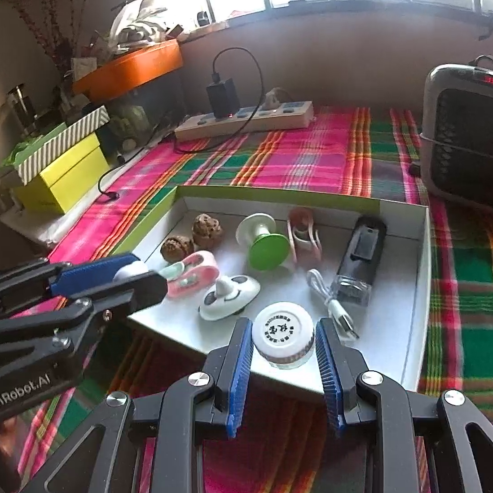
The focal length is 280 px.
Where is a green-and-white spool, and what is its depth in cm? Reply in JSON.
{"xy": [263, 241], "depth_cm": 19.2}
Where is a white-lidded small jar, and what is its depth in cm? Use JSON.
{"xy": [282, 335], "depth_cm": 11.2}
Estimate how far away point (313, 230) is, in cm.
21.3
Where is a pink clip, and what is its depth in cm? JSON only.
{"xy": [194, 272], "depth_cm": 20.2}
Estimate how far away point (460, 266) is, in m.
0.182
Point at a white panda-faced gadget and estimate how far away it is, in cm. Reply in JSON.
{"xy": [230, 299], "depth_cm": 17.2}
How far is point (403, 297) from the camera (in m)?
0.174
